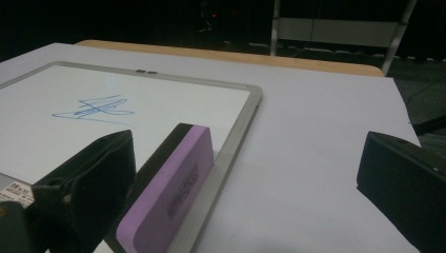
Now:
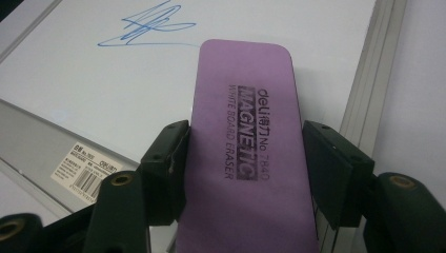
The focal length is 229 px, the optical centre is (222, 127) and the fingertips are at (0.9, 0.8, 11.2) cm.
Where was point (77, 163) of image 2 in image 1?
[10, 196]
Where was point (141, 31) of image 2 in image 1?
[92, 111]
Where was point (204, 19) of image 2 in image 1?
[141, 111]
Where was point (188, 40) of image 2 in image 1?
[126, 122]
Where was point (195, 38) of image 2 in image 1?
[131, 121]
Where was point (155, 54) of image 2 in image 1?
[99, 127]
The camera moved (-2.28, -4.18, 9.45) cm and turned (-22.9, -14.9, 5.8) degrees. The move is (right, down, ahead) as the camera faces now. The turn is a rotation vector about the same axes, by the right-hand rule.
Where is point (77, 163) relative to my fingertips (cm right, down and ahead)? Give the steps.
Match in image 1: (10, 196)
Lens distortion: small
With the camera's turn undone = (10, 196) rotated by (22.9, 14.9, -5.8) degrees = (109, 113)
Disparity in y = 113 - 163 = -50 px
Pixels from centre = 113 - 127 = -14 px
Depth = (focal length · move down - pixels from centre · move ahead) / disparity = (229 · (-4.18) - (-14) · 9.45) / (-50) = (-957.22 - (-132.3)) / (-50) = -824.92 / (-50) = 16.5 cm
Right of the camera = (x - centre x) · depth / focal length = (77 - 222) · 16.5 / 229 = -10.4 cm
Down from the camera = (y - centre y) · depth / focal length = (163 - 127) · 16.5 / 229 = 2.6 cm
From the fingertips = (right, down, depth) - fingertips = (-10.4, 2.6, 16.5) - (0.9, 0.8, 11.2) = (-11.3, 1.8, 5.3) cm
Between the fingers? no
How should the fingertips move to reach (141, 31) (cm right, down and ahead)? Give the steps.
Match in image 1: (92, 111)
Lens distortion: small
With the camera's turn undone = (92, 111) rotated by (22.9, 14.9, -5.8) degrees = (148, 29)
Disparity in x = 148 - 141 = 7 px, too small to triangulate
Estimated depth ≈ 23.9 cm
Right of the camera = (x - centre x) · depth / focal length = (141 - 222) · 23.9 / 229 = -8.5 cm
Down from the camera = (y - centre y) · depth / focal length = (31 - 127) · 23.9 / 229 = -10.0 cm
From the fingertips = (right, down, depth) - fingertips = (-8.5, -10.0, 23.9) - (0.9, 0.8, 11.2) = (-9.4, -10.8, 12.7) cm
Between the fingers? no
